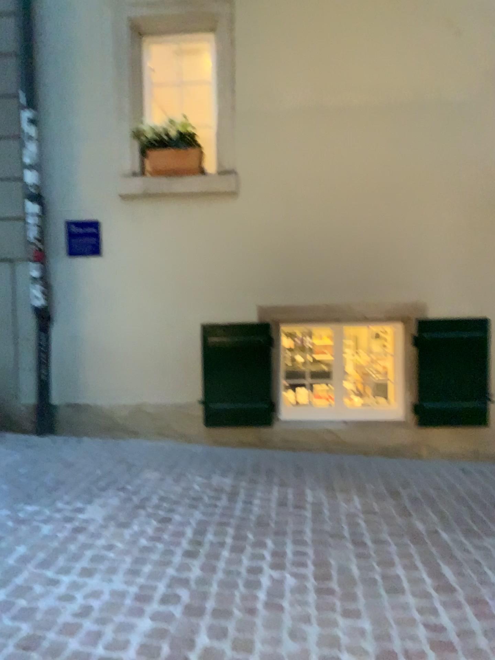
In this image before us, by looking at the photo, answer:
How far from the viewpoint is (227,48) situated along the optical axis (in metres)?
4.18

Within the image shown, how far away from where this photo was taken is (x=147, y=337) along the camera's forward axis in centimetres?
440

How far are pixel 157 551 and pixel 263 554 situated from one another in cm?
50

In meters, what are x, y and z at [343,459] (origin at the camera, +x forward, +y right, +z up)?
(4.07, 0.71, -1.01)

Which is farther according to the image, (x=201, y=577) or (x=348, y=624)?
(x=201, y=577)

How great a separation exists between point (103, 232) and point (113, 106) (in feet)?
3.23

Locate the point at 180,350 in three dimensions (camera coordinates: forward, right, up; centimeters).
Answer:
(440, -53, -22)

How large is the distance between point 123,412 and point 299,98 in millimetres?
2809

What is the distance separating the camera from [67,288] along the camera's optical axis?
173 inches

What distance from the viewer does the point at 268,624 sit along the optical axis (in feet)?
7.01

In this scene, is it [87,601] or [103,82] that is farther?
[103,82]

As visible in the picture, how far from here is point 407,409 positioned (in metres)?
4.27

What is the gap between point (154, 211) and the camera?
14.2ft

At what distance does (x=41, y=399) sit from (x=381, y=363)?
8.98 ft

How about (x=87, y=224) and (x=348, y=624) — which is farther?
(x=87, y=224)

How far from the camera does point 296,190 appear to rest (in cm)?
425

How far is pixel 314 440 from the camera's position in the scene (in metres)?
4.32

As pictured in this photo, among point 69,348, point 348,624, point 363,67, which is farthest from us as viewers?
point 69,348

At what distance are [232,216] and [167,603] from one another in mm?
2860

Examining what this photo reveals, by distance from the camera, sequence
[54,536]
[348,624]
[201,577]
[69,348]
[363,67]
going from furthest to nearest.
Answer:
[69,348] > [363,67] > [54,536] > [201,577] > [348,624]

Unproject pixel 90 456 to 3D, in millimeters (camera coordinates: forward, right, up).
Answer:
(3871, -1100, -940)

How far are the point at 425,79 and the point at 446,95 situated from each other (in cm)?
19

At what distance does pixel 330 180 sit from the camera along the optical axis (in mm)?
4219
